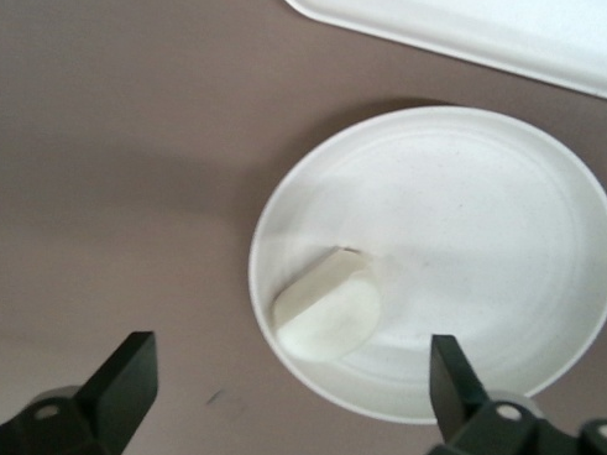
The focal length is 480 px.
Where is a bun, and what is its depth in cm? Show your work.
Location: (326, 308)
Endpoints: (283, 347), (376, 274)
Apparent size = sqrt((376 - 283)**2 + (347 - 274)**2) = 118 px
True size ~ 6.6 cm
Distance = focal length * true size / apparent size = 480 * 6.6 / 118 = 26.8 cm
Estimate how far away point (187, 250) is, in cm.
28.8
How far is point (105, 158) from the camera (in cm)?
26.8
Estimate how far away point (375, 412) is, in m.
0.296
